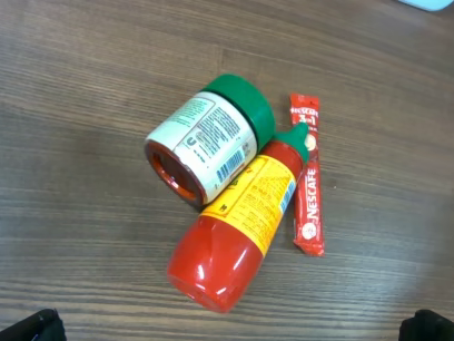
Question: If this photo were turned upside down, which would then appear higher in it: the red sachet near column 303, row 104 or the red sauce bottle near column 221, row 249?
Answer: the red sauce bottle

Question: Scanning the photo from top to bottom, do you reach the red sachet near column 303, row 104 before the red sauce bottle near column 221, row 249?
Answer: yes

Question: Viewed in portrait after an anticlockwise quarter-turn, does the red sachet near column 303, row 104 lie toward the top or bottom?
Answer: top

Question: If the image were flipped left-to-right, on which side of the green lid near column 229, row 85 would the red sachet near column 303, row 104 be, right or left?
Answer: left

